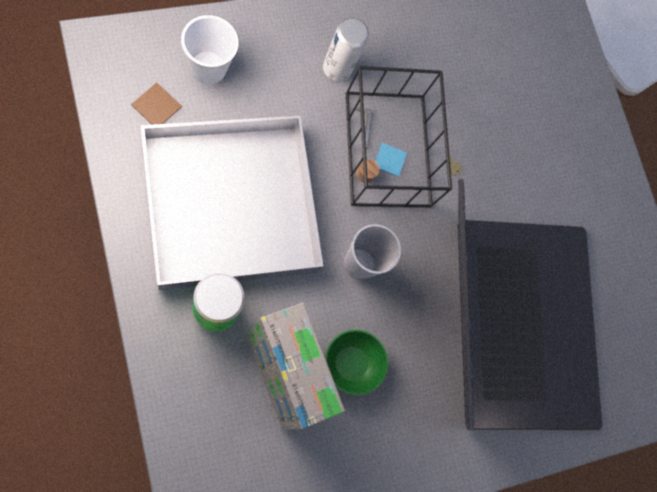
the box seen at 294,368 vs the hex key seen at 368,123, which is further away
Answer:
The hex key
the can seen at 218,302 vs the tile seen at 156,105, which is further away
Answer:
The tile
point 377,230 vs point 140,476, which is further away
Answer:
Point 140,476
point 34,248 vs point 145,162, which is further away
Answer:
Point 34,248
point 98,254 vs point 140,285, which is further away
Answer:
Point 98,254
